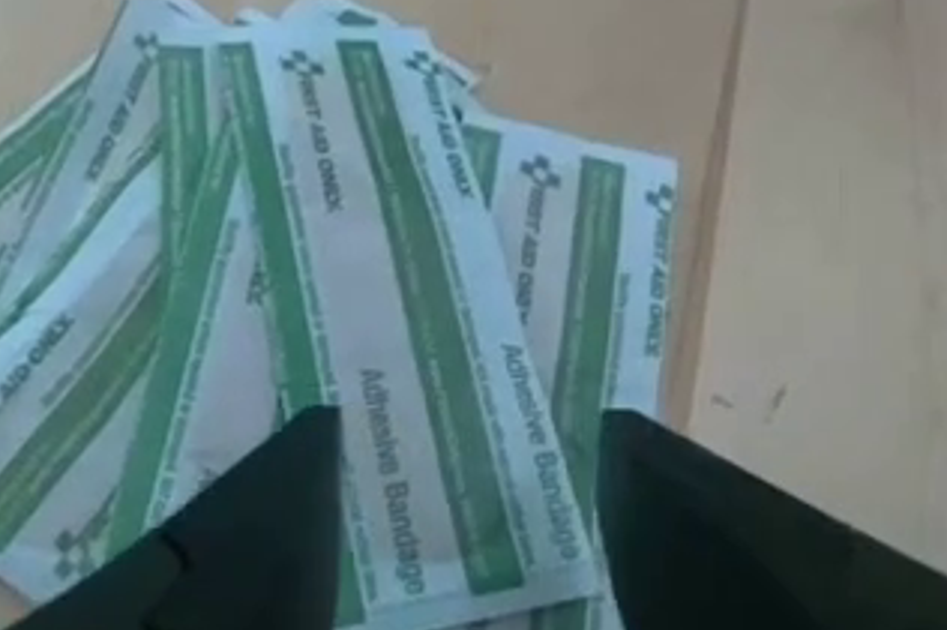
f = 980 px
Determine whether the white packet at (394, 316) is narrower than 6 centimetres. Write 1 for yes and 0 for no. 1
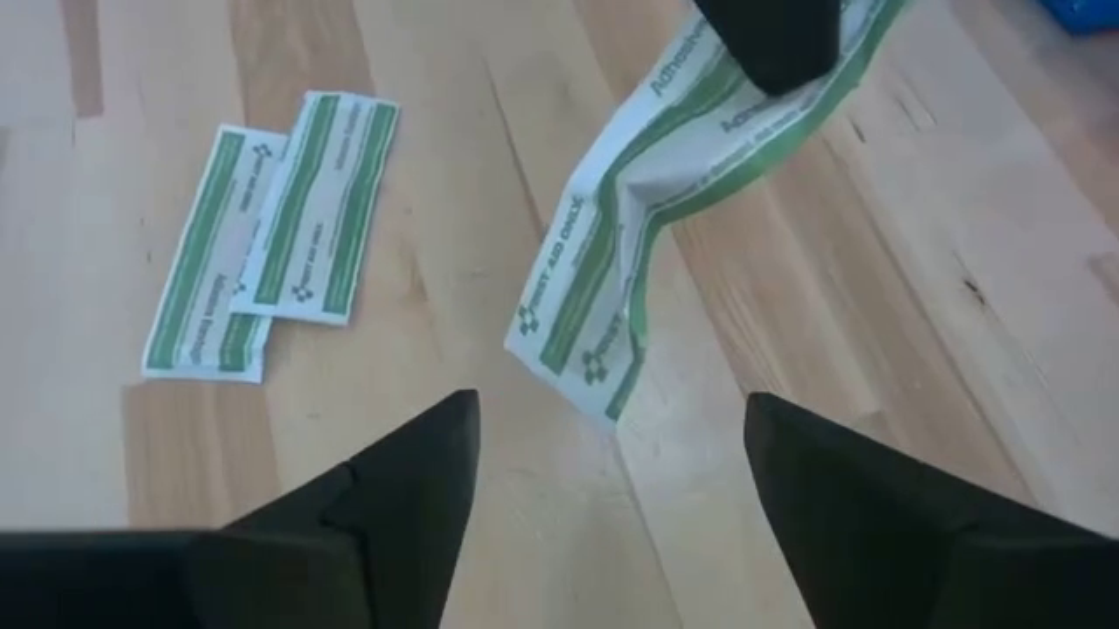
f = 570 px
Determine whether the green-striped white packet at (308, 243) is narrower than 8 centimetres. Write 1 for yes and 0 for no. 1
